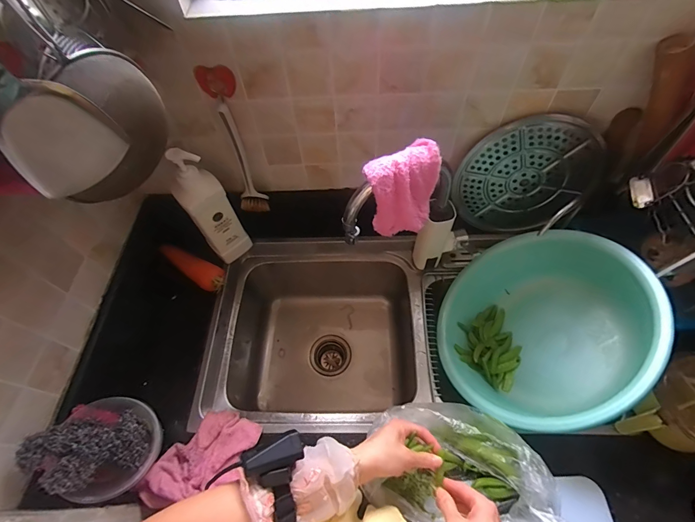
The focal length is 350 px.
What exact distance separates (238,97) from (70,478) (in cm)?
61.6

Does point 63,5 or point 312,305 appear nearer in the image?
point 63,5

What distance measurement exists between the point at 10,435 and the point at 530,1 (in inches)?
36.78

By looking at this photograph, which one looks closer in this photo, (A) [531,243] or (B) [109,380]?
(B) [109,380]

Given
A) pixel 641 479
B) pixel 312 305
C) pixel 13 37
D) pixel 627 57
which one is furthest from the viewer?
pixel 312 305

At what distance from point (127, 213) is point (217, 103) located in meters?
0.317

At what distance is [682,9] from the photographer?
19.06 inches

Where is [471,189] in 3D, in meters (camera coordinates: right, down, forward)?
(0.265, -0.152, 0.750)

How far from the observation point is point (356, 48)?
54.0 cm

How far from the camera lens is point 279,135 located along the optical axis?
66.8 cm

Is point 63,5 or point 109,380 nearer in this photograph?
point 63,5

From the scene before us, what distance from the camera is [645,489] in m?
0.585

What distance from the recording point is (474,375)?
73.0 centimetres

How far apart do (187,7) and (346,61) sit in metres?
0.237

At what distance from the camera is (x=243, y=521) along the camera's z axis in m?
0.374

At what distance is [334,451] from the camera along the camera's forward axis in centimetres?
44.9

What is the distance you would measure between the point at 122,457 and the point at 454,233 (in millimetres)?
711

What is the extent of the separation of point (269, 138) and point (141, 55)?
0.227 m

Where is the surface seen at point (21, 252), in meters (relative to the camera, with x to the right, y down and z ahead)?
(-0.465, -0.012, 0.501)

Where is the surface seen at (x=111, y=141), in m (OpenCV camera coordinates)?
(-0.250, -0.127, 0.373)

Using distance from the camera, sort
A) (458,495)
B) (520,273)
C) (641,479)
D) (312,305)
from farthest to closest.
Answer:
1. (312,305)
2. (520,273)
3. (641,479)
4. (458,495)

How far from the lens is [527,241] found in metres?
0.756

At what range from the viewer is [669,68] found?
0.531 meters
